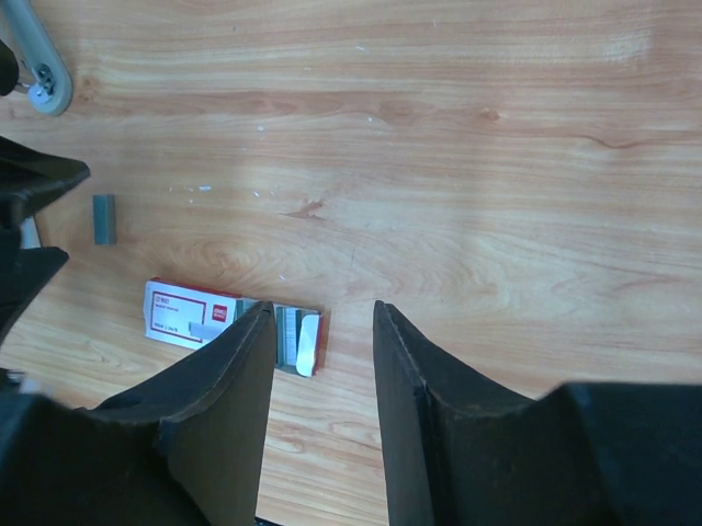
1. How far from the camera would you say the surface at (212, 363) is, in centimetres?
9.5 cm.
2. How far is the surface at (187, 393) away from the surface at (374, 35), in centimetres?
24.0 cm.
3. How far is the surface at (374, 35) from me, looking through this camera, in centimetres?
26.1 cm.
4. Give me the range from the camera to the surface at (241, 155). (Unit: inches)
11.4 in.
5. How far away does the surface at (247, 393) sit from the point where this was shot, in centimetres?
10.1 cm.
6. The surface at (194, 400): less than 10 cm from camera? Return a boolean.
True
